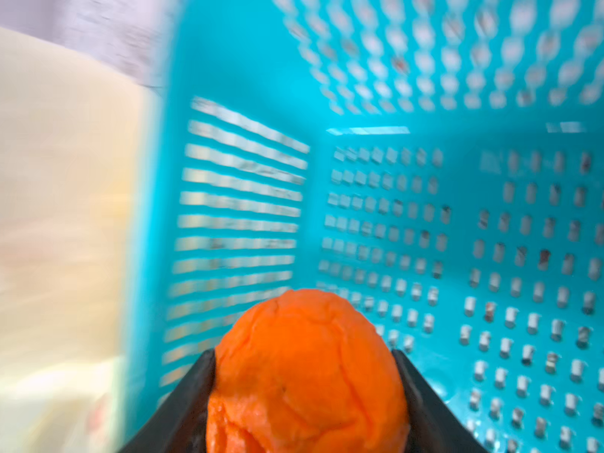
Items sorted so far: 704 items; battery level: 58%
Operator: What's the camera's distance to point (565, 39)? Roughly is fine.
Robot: Approximately 9 centimetres.
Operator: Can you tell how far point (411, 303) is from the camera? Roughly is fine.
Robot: Approximately 15 centimetres.
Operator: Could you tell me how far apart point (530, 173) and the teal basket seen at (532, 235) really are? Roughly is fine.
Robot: Approximately 3 centimetres.
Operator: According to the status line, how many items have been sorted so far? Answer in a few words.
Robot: 704 items
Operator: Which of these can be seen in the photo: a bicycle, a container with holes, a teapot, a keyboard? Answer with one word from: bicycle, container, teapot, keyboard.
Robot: Container
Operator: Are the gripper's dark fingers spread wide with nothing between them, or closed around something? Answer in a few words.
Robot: Closed around something
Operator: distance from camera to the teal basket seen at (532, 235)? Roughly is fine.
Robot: Approximately 13 centimetres.
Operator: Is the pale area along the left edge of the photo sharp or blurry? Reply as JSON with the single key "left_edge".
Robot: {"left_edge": "blurry"}
